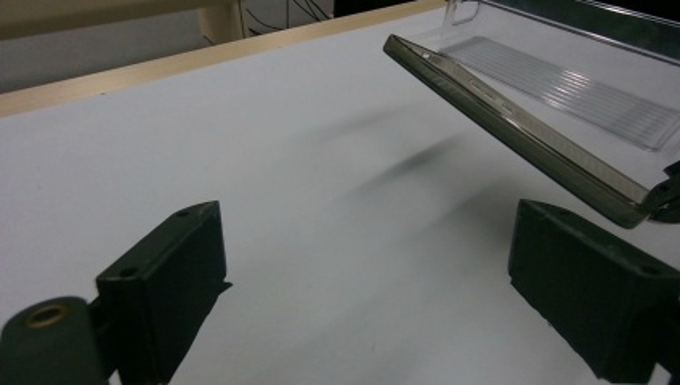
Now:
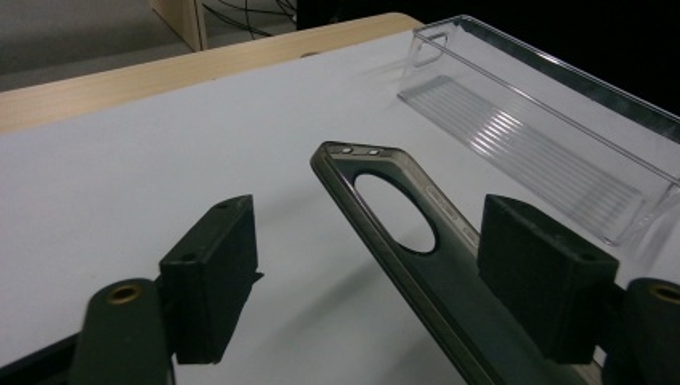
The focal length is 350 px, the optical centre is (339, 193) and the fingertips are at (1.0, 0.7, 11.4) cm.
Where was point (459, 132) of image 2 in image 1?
[497, 74]
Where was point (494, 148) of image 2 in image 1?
[531, 84]
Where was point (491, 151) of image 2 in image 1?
[528, 87]
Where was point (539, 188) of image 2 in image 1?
[576, 113]
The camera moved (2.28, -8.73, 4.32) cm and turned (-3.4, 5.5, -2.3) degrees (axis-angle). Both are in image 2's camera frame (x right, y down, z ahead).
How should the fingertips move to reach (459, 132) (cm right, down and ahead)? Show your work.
Match in image 1: (497, 74)
Lens distortion: small
Corrected for the turn = (497, 74) rotated by (3.4, -5.5, 2.3) degrees = (466, 61)
Parallax in y = 61 - 132 = -71 px
Pixels from centre = 61 - 193 = -132 px
Depth = (focal length * move down - pixels from centre * move ahead) / parallax = (350 * (-8.73) - (-132) * 4.32) / (-71) = (-3055.5 - (-570.24)) / (-71) = -2485.26 / (-71) = 35.0 cm
Right of the camera = (x - centre x) * depth / focal length = (459 - 339) * 35.0 / 350 = 12.0 cm
Down from the camera = (y - centre y) * depth / focal length = (132 - 193) * 35.0 / 350 = -6.1 cm
Offset = (right, down, depth) - fingertips = (12.0, -6.1, 35.0) - (1.0, 0.7, 11.4) = (11.0, -6.8, 23.6) cm
Is that point where the fingertips would close? no
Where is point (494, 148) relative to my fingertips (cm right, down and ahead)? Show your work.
Match in image 1: (531, 84)
Lens distortion: small
Corrected for the turn = (531, 84) rotated by (3.4, -5.5, 2.3) degrees = (497, 73)
Parallax in y = 73 - 148 = -75 px
Pixels from centre = 73 - 193 = -120 px
Depth = (focal length * move down - pixels from centre * move ahead) / parallax = (350 * (-8.73) - (-120) * 4.32) / (-75) = (-3055.5 - (-518.4)) / (-75) = -2537.1 / (-75) = 33.8 cm
Right of the camera = (x - centre x) * depth / focal length = (494 - 339) * 33.8 / 350 = 15.0 cm
Down from the camera = (y - centre y) * depth / focal length = (148 - 193) * 33.8 / 350 = -4.3 cm
Offset = (right, down, depth) - fingertips = (15.0, -4.3, 33.8) - (1.0, 0.7, 11.4) = (14.0, -5.0, 22.4) cm
Is that point where the fingertips would close? no
